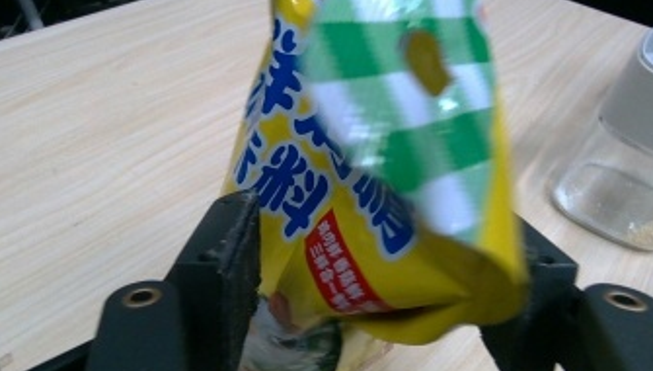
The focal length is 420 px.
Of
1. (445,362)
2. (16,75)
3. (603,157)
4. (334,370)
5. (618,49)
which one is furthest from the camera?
(618,49)

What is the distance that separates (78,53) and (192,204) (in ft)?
0.743

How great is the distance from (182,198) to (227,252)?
206 mm

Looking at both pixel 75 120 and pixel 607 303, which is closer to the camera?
pixel 607 303

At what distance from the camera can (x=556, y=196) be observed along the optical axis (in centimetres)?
27.8

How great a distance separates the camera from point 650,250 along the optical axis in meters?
0.259

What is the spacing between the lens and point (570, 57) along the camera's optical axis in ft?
1.399

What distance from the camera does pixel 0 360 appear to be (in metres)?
0.190

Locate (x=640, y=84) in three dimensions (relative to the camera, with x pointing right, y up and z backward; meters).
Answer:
(0.155, 0.050, -0.212)

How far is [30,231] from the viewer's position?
24.1cm

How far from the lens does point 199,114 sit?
1.075 feet

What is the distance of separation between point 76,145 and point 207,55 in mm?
148

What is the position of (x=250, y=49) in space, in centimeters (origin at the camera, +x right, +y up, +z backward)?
(-7.2, 12.8, -40.2)

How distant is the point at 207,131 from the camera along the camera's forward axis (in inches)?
12.32

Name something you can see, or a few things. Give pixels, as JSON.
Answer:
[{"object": "yellow seasoning pouch", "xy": [373, 186]}]

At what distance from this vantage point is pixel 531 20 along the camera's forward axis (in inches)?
18.92

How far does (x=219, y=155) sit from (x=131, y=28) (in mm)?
219

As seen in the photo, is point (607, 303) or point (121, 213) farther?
point (121, 213)
